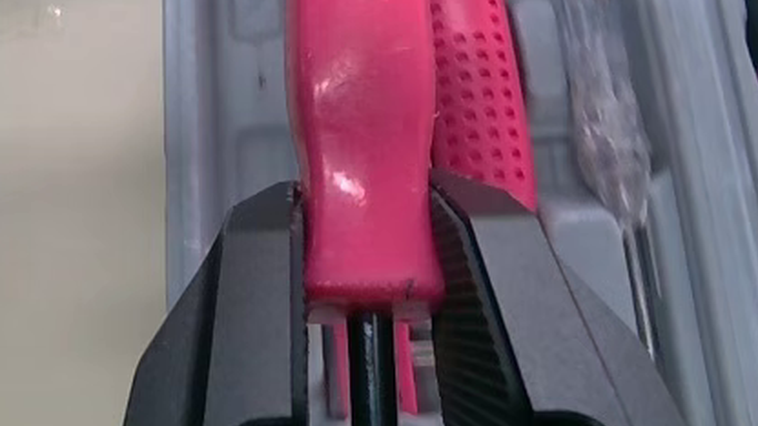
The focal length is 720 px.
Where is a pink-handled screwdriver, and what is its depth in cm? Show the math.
Location: (359, 115)
Opposite edges: (303, 178), (427, 169)
Size in the image = sqrt((427 - 303)^2 + (178 - 169)^2) = 124 px
True size ≈ 1.6 cm
Distance = focal length * true size / size in the image = 720 * 1.6 / 124 = 9.3 cm
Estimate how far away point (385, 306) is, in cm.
8.6
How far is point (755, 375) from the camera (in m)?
0.146
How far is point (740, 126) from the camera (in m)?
0.159
